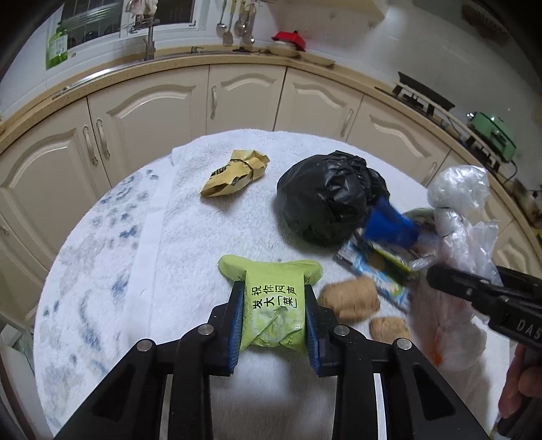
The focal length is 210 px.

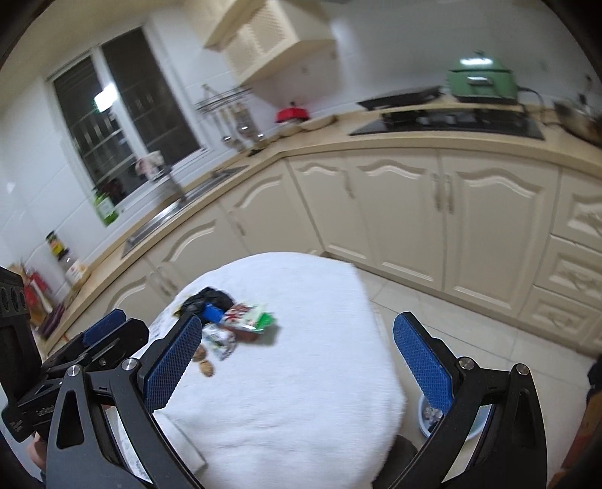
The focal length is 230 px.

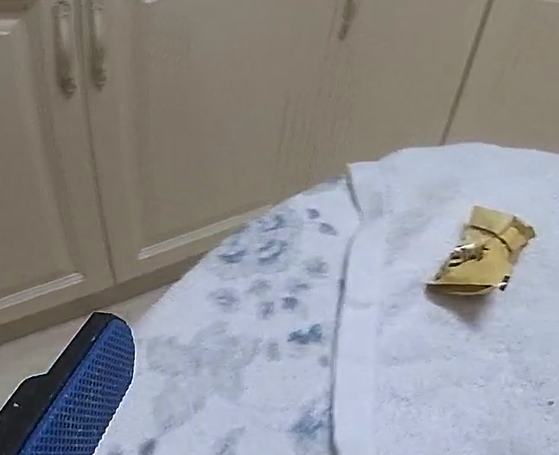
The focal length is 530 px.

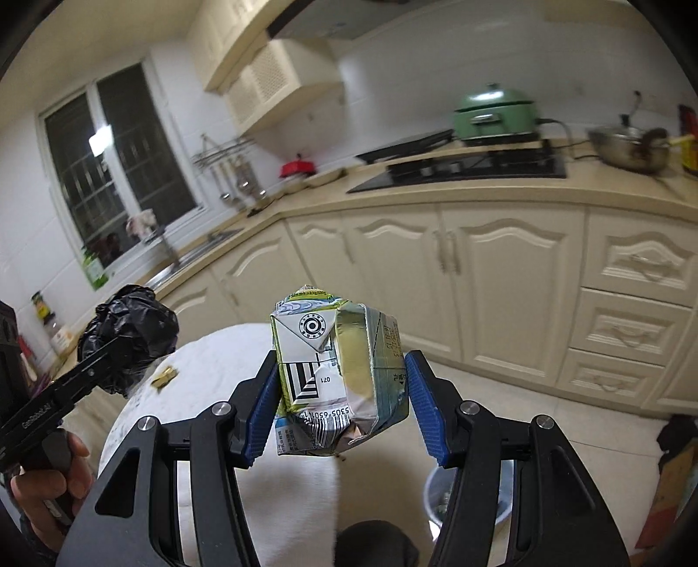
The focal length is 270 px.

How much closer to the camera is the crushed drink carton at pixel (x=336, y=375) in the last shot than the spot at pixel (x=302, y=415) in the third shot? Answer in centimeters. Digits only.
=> 23.5
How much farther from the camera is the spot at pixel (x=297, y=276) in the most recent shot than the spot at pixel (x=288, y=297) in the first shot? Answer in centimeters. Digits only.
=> 128.6
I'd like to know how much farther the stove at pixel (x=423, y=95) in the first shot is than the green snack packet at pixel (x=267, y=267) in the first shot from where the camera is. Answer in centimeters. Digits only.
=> 51.3
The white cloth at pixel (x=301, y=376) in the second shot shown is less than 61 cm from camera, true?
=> yes
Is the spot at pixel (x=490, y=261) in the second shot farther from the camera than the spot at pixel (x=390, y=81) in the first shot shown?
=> no
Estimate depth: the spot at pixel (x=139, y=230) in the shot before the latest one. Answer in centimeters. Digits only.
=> 106.8
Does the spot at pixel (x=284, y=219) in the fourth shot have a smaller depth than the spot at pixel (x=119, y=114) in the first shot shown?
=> no
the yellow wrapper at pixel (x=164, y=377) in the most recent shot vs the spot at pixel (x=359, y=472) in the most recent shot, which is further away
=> spot at pixel (x=359, y=472) in the most recent shot
